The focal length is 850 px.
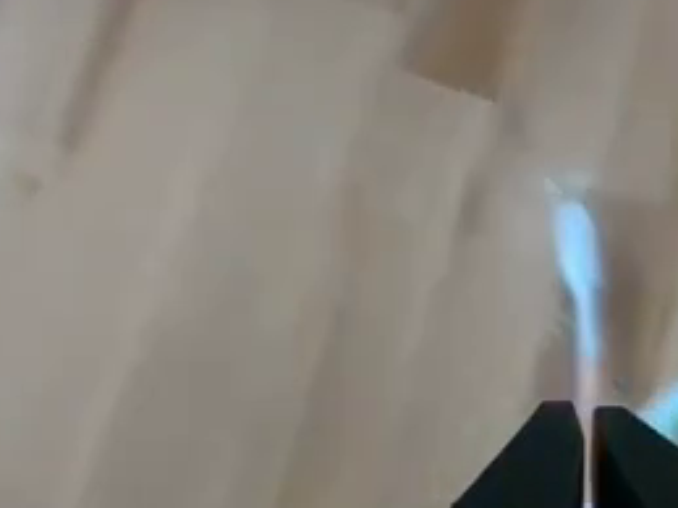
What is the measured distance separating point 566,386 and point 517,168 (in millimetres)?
83

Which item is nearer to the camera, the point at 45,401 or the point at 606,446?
the point at 606,446

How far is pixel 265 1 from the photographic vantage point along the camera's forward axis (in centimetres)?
33.5

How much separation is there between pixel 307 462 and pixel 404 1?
0.176 m

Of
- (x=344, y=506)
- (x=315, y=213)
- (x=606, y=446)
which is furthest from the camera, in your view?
(x=315, y=213)

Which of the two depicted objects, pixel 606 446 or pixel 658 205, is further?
pixel 658 205

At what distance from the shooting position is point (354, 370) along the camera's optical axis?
302mm

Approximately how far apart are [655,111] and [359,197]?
0.390 feet

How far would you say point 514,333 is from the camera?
0.301 meters

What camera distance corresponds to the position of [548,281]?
30.4cm

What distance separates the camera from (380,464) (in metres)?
0.294

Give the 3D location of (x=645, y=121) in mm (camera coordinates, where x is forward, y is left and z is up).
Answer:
(316, -118, 52)

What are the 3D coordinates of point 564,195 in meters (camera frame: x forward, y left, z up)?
(0.311, -0.084, 0.022)

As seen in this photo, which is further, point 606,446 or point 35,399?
point 35,399

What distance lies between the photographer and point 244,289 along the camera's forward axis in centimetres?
31.1

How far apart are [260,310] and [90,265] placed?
0.197ft

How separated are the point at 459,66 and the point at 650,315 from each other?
119 millimetres

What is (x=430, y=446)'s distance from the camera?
0.294m

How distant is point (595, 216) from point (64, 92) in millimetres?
197

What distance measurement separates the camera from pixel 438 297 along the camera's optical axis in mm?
306

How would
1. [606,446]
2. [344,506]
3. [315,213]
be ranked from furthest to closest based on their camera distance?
[315,213], [344,506], [606,446]

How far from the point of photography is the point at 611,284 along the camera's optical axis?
302mm

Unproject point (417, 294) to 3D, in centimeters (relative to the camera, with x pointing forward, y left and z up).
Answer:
(30.7, -2.9, -1.5)
